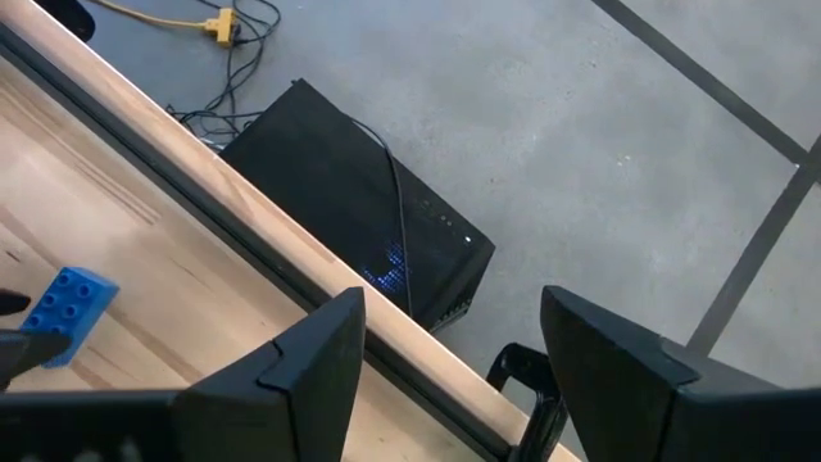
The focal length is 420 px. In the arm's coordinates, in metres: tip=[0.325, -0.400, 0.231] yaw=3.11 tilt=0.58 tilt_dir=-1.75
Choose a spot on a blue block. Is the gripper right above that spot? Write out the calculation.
Blue block: pixel (81, 293)
Spot straight below the gripper: (404, 316)
Offset right in the image ≈ -0.231 m
Offset up in the image ≈ 0.014 m
Image right, in the arm's axes = (cos(yaw), sin(yaw)) = (cos(3.11), sin(3.11)) = (-1.000, 0.032)
Image up, in the arm's axes = (-sin(yaw), cos(yaw)) = (-0.032, -1.000)
Move = offset right × image right + offset up × image up = -0.231 × (-1.000, 0.032) + 0.014 × (-0.032, -1.000) = (0.231, -0.021) m
Target = tip + move = (0.325, -0.400) + (0.231, -0.021) = (0.556, -0.421) m
Distance to move = √(0.231² + (-0.021)²) = 0.232 m
Lined up (within 0.02 m)? 0.232 ≥ 0.02, so no
